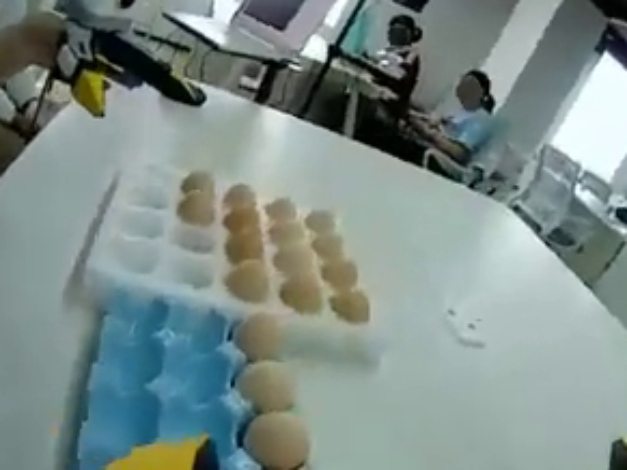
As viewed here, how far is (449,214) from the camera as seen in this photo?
79.7 cm

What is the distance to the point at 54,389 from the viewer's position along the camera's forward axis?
26.4 centimetres

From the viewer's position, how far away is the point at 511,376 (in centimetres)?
43.8

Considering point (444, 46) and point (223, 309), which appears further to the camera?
point (444, 46)

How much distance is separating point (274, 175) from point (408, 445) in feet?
1.479

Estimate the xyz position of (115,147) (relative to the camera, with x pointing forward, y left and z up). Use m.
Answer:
(0.579, 0.279, 0.116)

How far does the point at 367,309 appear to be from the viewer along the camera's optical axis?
41.3 cm

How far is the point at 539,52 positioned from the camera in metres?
3.798

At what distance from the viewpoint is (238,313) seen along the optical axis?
13.84 inches

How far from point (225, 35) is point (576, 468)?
44.42 inches

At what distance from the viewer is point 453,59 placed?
15.481 ft

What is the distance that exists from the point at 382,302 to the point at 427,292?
78mm

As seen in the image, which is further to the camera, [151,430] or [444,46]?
[444,46]

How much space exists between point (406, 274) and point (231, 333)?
0.927 ft

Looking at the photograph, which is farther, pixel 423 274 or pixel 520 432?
pixel 423 274

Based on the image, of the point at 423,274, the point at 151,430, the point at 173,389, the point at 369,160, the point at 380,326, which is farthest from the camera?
the point at 369,160

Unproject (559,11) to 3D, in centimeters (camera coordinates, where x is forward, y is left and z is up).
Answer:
(357.4, -228.9, 223.1)

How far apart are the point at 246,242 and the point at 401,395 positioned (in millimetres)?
196

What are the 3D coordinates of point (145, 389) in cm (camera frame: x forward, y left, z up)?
(26.5, 11.1, -9.5)

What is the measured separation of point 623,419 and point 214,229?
1.688ft

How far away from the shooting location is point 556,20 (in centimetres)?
362.3

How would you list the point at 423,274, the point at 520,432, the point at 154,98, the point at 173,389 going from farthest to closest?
the point at 154,98
the point at 423,274
the point at 520,432
the point at 173,389

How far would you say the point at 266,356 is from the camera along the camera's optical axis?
12.64 inches
